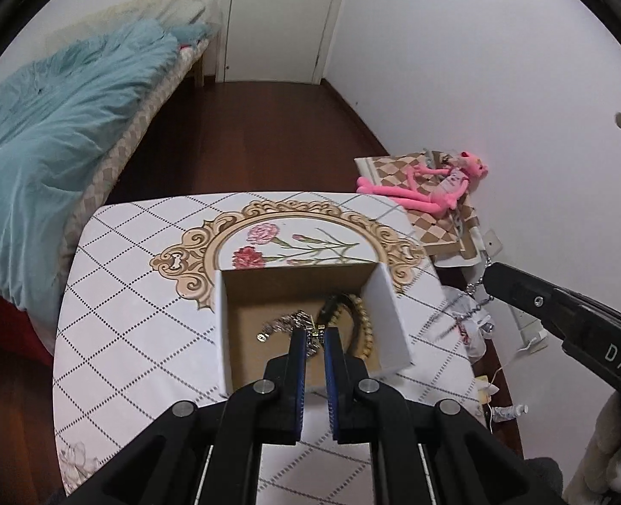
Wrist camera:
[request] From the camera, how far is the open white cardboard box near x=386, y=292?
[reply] 27.0cm
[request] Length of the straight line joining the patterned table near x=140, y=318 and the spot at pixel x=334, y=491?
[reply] 29.1cm
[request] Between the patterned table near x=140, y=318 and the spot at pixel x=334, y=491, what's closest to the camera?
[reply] The spot at pixel x=334, y=491
